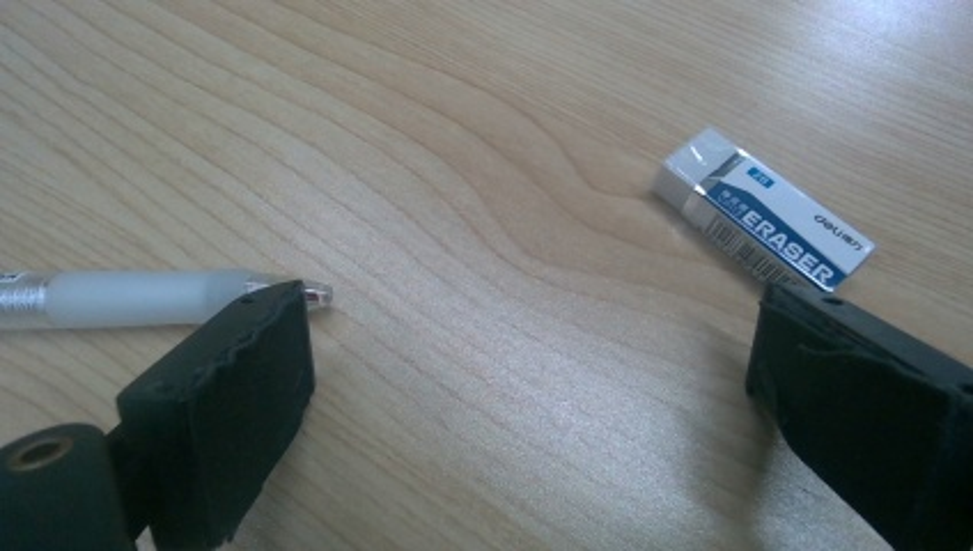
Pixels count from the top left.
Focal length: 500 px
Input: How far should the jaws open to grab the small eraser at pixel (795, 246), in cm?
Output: Around 2.0 cm
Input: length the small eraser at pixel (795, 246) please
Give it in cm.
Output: Around 4.3 cm
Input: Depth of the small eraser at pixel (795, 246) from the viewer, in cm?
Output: Around 10.3 cm
